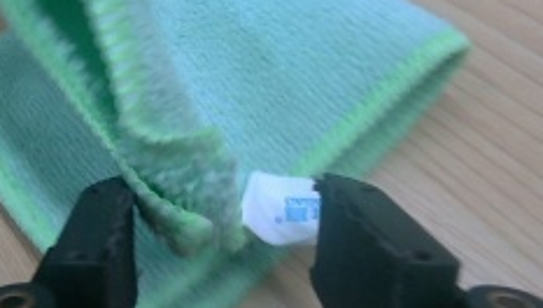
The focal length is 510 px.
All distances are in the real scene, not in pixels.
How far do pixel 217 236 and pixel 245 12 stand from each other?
0.086m

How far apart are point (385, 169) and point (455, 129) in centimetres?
2.4

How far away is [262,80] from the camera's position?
15.6cm

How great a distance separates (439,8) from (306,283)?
0.342ft

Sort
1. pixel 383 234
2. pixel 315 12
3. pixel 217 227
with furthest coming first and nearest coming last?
pixel 315 12, pixel 217 227, pixel 383 234

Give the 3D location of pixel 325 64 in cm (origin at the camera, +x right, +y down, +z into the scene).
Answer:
(1.5, -2.6, 15.4)

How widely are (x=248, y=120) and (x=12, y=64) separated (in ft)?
0.273

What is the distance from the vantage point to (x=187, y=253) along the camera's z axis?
10.7 cm

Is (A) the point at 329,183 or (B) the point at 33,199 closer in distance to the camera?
(A) the point at 329,183

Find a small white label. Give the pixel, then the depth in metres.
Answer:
(280, 208), 0.106 metres

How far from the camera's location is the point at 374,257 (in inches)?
3.17

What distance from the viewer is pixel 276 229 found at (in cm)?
10.6

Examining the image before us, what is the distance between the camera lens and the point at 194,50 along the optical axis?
0.541 feet

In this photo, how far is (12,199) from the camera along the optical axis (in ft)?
0.461

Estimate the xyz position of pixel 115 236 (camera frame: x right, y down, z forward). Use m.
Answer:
(-0.024, 0.013, 0.076)

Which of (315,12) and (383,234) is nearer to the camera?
(383,234)

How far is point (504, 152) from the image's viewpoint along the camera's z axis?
15.3 centimetres

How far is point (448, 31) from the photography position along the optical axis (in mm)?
151
